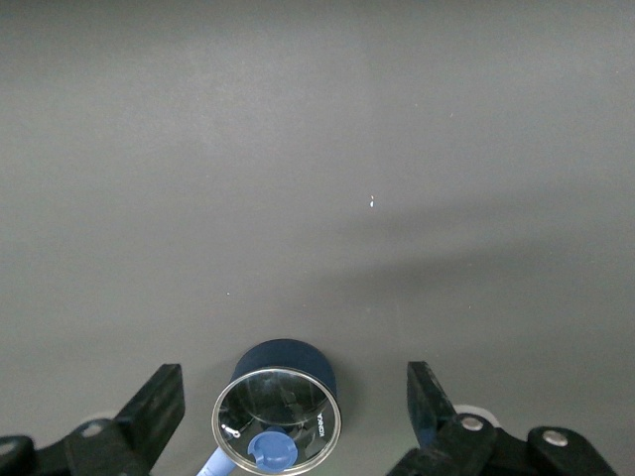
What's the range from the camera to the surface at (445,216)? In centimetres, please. Maybe 51.9 cm.
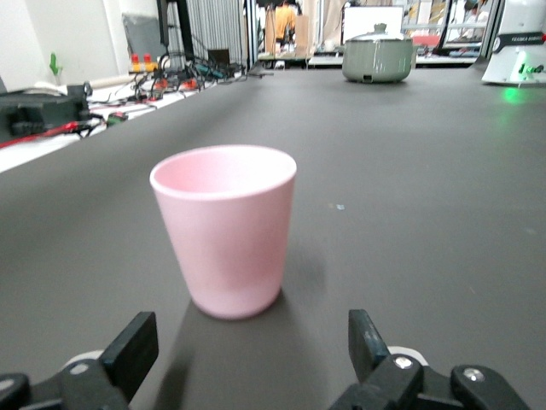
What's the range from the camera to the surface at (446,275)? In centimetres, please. Maybe 21.7 cm.
